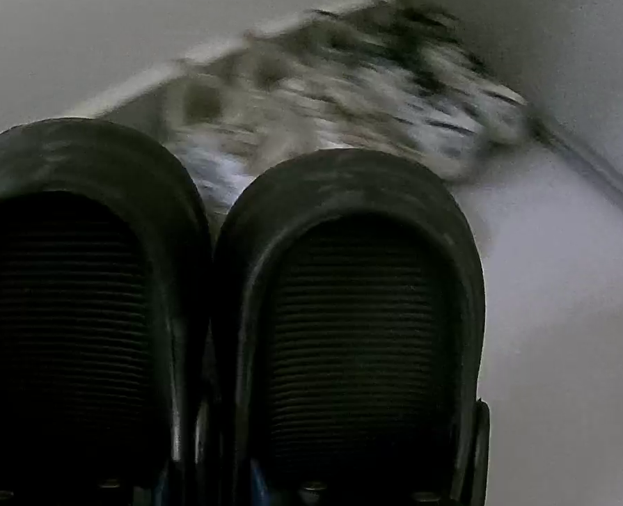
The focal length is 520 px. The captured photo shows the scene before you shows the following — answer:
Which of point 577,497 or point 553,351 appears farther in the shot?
point 553,351

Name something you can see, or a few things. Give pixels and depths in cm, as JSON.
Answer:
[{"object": "sneakers", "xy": [346, 76], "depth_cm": 52.5}]

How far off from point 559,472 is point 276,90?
0.42 meters

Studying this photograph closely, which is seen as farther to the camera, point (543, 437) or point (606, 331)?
point (606, 331)

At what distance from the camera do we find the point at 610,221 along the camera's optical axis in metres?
0.57

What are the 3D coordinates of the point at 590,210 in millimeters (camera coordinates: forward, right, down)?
(577, 351, -65)

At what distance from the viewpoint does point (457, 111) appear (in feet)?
1.77

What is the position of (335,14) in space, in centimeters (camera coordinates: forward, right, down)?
(65.2, 4.4, -32.6)

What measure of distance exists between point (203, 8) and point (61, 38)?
0.549ft

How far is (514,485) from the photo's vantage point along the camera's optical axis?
0.37 metres

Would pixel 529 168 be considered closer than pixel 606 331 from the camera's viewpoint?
No

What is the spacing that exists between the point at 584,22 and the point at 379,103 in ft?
1.00

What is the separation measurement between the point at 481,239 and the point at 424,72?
0.19m

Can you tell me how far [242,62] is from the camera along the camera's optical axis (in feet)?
1.68

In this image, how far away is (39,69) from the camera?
0.41m

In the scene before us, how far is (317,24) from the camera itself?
22.21 inches

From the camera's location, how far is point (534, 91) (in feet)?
2.11

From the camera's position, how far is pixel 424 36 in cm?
56.8
